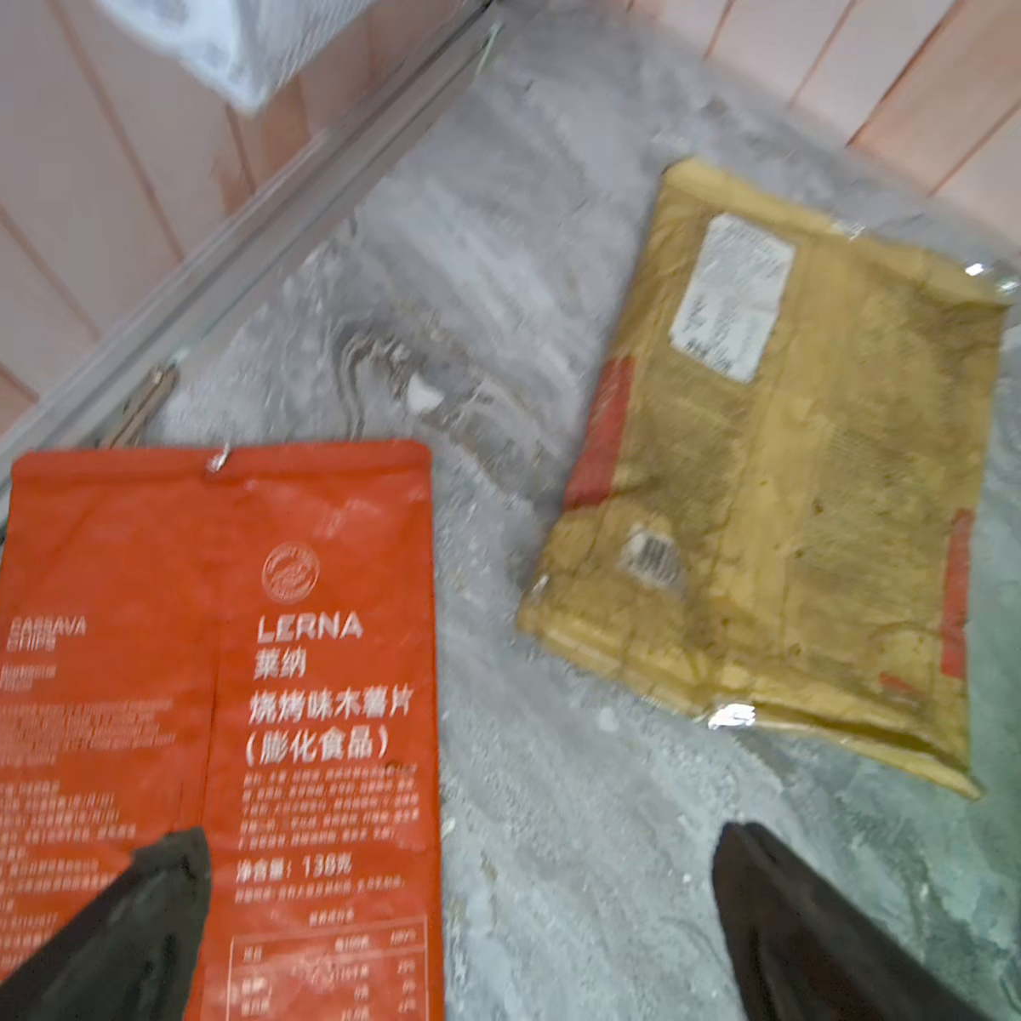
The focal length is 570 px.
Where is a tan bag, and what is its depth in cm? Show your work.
Position in the image: (757, 561)
Endpoints: (594, 405), (970, 531)
Size in the image = sqrt((970 - 594)^2 + (531 - 405)^2) = 397 px
Real size ≈ 19.7 cm
Depth = focal length * real size / size in the image = 570 * 19.7 / 397 = 28.3 cm
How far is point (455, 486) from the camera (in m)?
0.28
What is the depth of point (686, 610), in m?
0.25
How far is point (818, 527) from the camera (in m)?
0.28
